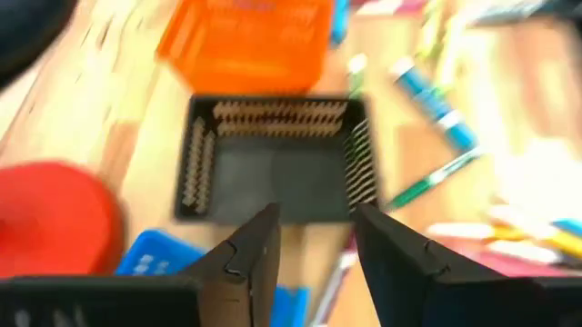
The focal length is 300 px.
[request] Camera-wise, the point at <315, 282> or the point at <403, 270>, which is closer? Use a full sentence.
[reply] Depth-wise, of the point at <315, 282> and the point at <403, 270>, the nearer is the point at <403, 270>.
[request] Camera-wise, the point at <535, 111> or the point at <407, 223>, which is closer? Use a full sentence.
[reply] Depth-wise, of the point at <535, 111> and the point at <407, 223>, the nearer is the point at <407, 223>.
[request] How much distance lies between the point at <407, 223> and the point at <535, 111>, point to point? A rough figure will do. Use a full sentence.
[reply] The estimated distance from the point at <535, 111> to the point at <407, 223> is 21cm.
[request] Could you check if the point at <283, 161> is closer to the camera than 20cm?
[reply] No.
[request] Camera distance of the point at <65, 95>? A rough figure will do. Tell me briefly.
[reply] The camera is separated from the point at <65, 95> by 31cm.
